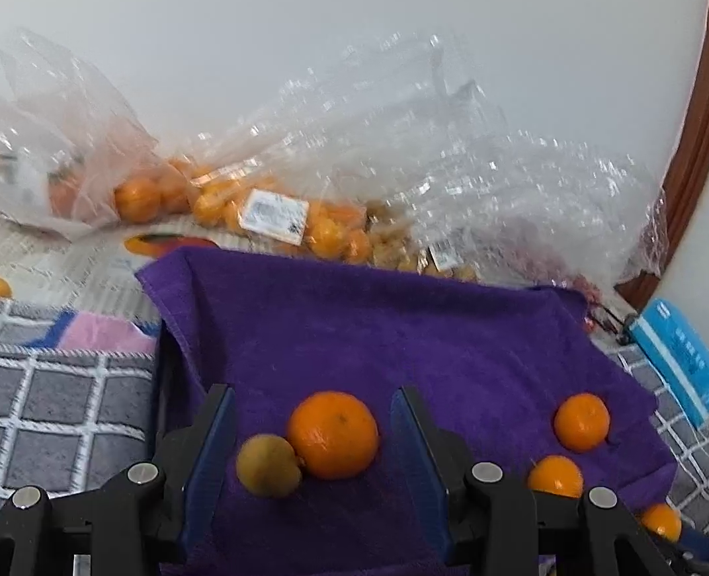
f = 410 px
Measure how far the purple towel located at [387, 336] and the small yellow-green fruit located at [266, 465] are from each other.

15.3 cm

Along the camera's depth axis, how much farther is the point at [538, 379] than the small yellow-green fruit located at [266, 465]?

13.9 cm

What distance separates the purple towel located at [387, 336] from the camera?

28.6 cm

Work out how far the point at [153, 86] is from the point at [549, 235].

41.9 cm

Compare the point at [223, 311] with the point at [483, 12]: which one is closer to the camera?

The point at [223, 311]

